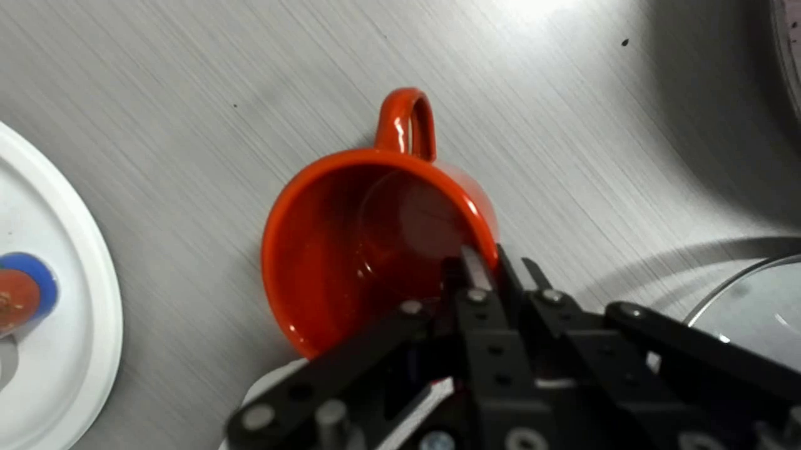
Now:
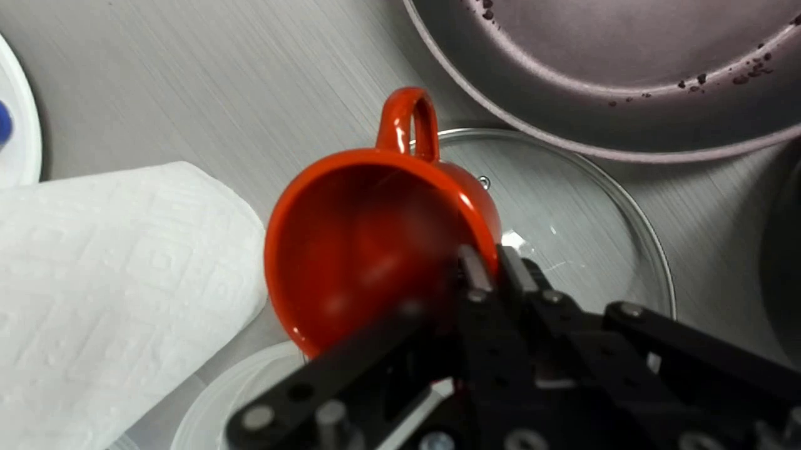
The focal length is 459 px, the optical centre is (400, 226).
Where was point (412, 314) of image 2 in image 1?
on the gripper
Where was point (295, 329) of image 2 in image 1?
moved
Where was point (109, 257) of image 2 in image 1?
out of view
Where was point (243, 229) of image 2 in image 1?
hidden
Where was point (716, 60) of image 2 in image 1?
out of view
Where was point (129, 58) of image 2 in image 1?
[264, 194]
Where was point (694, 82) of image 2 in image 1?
out of view
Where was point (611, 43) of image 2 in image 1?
out of view
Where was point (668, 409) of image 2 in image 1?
on the gripper
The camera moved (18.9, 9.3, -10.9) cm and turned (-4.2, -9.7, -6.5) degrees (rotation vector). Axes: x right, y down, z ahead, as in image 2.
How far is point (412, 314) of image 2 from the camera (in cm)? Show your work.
In image 1: it moves with the camera, so can't triangulate
Estimated depth ≈ 11.8 cm
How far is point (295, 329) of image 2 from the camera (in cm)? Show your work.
In image 1: it moved, so can't triangulate
Estimated depth ≈ 18.1 cm
